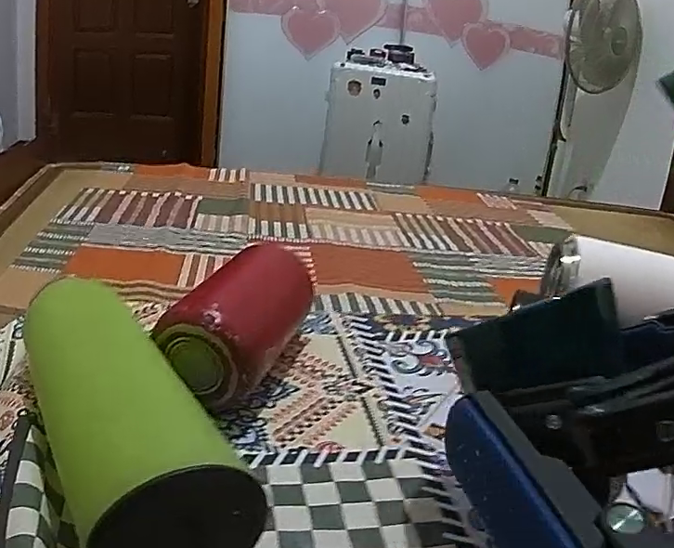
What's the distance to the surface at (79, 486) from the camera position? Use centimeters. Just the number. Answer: 16.2
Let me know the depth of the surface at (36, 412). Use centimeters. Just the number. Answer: 23.4
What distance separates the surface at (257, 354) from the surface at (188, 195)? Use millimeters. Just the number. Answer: 964
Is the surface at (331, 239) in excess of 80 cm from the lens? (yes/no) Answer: Yes
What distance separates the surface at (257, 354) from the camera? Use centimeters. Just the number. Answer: 27.7
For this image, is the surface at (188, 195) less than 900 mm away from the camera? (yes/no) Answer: No
